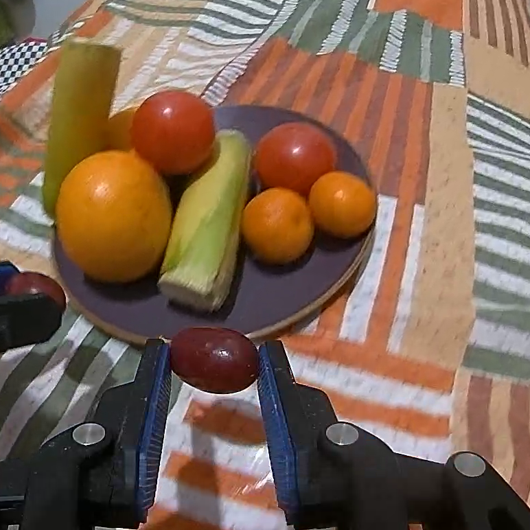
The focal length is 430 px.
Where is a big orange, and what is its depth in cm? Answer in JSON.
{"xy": [112, 213], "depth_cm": 19.3}
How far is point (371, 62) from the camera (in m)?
0.35
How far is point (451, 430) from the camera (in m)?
0.15
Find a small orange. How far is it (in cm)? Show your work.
Location: (277, 226)
Edges: (261, 193), (294, 259)
Size in pixels = sqrt((294 - 261)^2 + (259 - 193)^2) = 74 px
True size ≈ 3.7 cm
Distance from the camera = focal length * true size / size in pixels = 430 * 3.7 / 74 = 21.5 cm
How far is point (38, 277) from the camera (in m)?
0.16
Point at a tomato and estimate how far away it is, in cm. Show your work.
Location: (174, 123)
Edges: (130, 132), (214, 132)
Size in pixels = 214 - 130 = 84 px
True size ≈ 4.4 cm
Distance from the camera = focal length * true size / size in pixels = 430 * 4.4 / 84 = 22.5 cm
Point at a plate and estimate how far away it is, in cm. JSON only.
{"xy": [269, 300], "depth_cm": 20.2}
